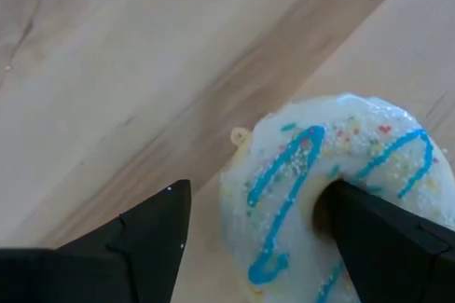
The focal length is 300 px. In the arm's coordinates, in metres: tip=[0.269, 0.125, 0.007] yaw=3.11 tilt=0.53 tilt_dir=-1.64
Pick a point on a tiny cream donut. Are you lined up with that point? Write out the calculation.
Tiny cream donut: at (347, 137)
Where the gripper would land: (262, 195)
Offset right in the image ≈ 0.023 m
Offset up in the image ≈ 0.017 m
Image right, in the arm's axes = (cos(yaw), sin(yaw)) = (cos(3.11), sin(3.11)) = (-1.000, 0.032)
Image up, in the arm's axes = (-sin(yaw), cos(yaw)) = (-0.032, -1.000)
Move = offset right · image right + offset up · image up = 0.023 · (-1.000, 0.032) + 0.017 · (-0.032, -1.000) = (-0.024, -0.016) m
Goal = tip + move = (0.269, 0.125) + (-0.024, -0.016) = (0.245, 0.109) m
Distance to move = √((-0.024)² + (-0.016)²) = 0.029 m
Lined up (within 0.02 m)? 0.029 ≥ 0.02, so no
